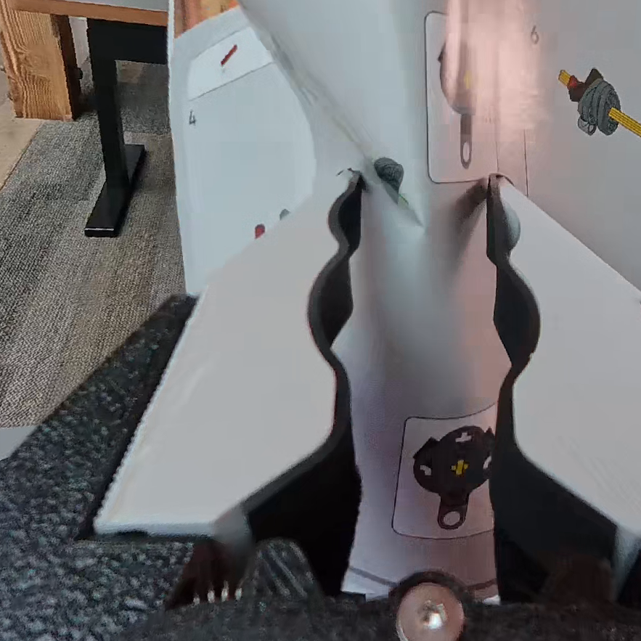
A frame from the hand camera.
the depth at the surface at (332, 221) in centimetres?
around 11.5 cm
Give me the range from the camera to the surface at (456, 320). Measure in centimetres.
around 14.7 cm
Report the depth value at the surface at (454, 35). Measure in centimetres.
around 12.3 cm
